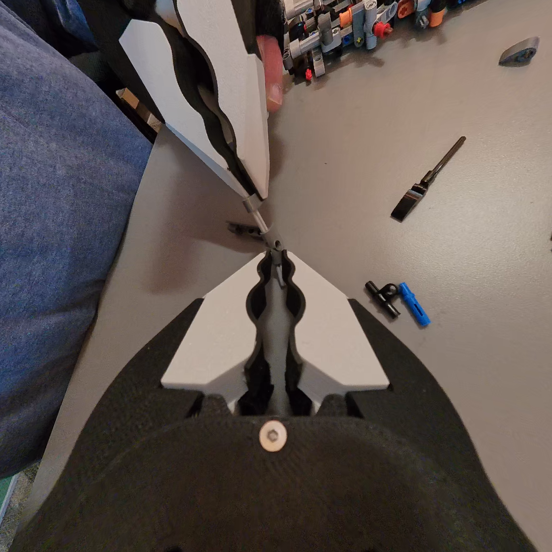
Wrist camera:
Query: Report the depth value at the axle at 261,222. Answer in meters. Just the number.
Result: 0.145
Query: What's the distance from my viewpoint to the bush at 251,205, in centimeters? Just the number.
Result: 13.7
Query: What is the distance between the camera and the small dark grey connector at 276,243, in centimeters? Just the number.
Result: 15.9
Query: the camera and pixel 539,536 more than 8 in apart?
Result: Nope.
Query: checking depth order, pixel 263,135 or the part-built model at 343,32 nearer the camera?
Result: pixel 263,135
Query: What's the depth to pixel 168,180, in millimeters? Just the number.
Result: 243
